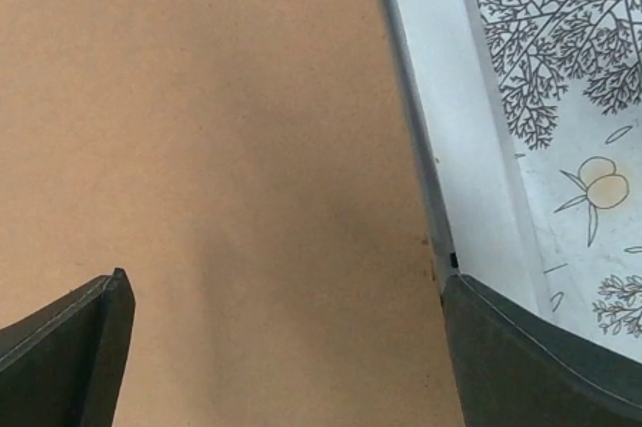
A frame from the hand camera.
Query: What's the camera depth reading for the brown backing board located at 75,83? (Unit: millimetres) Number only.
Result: 238
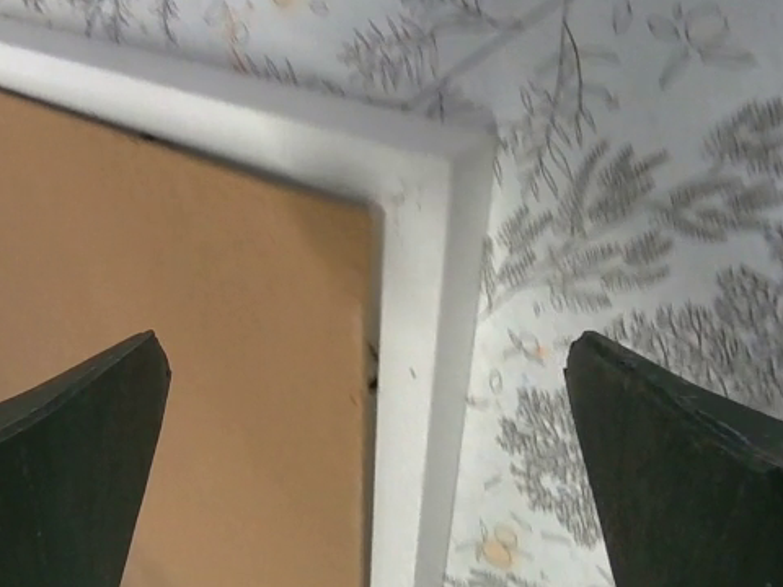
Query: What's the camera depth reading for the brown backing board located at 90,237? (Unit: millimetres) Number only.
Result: 264
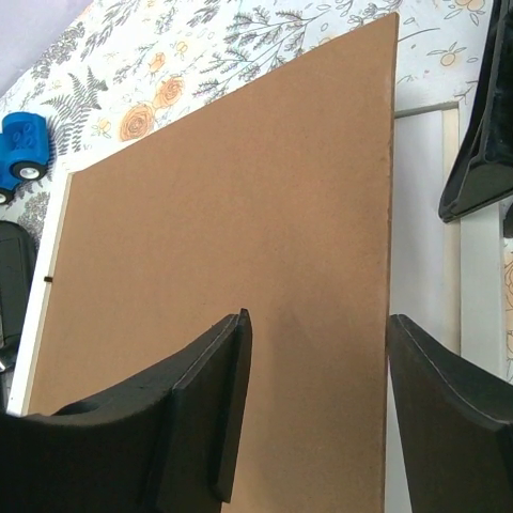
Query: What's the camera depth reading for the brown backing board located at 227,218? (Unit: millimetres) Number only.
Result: 250
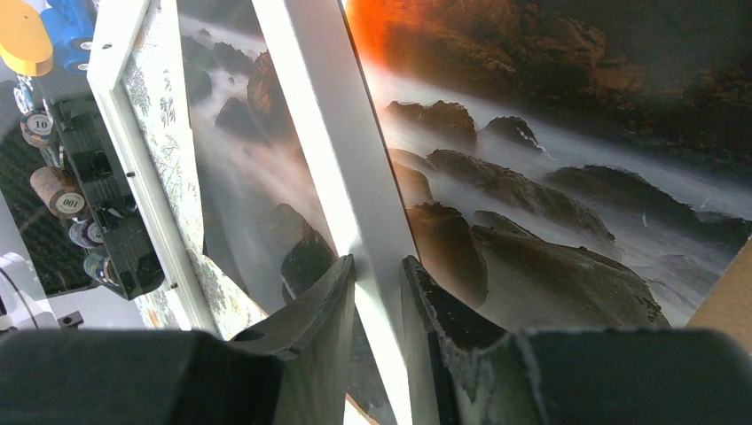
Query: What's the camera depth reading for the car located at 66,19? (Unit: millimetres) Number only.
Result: 362
